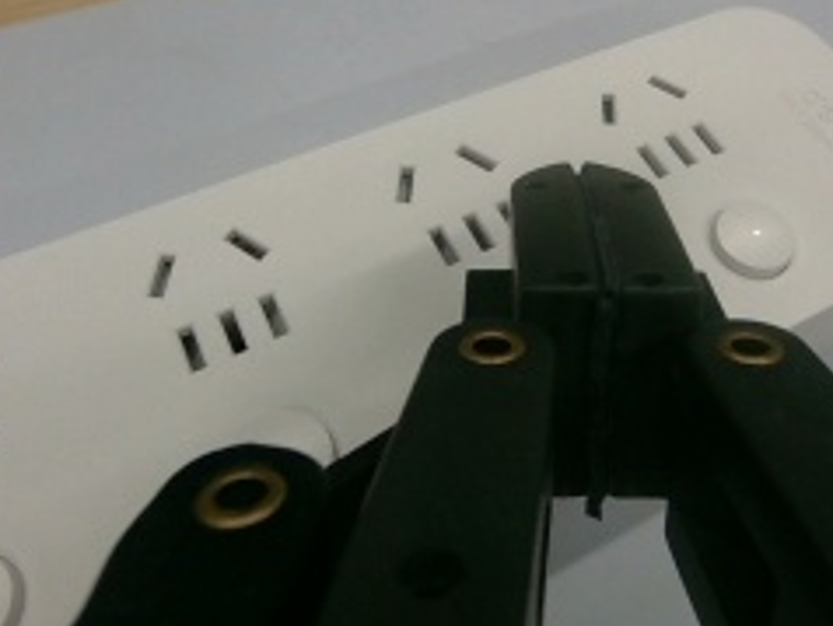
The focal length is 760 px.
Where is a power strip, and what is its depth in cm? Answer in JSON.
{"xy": [362, 306], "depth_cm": 12.0}
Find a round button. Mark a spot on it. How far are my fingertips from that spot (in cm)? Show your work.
Where the fingertips would meet: at (593, 279), depth: about 11.2 cm
Round button: at (754, 239), depth: about 13.0 cm
Forward = object depth - fingertip depth = 13.0 - 11.2 = 1.8 cm
Right of the fingertips: about 2.9 cm
Down from the fingertips: about -0.7 cm
Straight-line distance = sqrt(forward^2 + right^2 + down^2) = sqrt(1.8^2 + 2.9^2 + (-0.7)^2) = 3.5 cm
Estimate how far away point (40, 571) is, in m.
0.10
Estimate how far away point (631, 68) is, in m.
0.15
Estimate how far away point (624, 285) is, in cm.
8.4
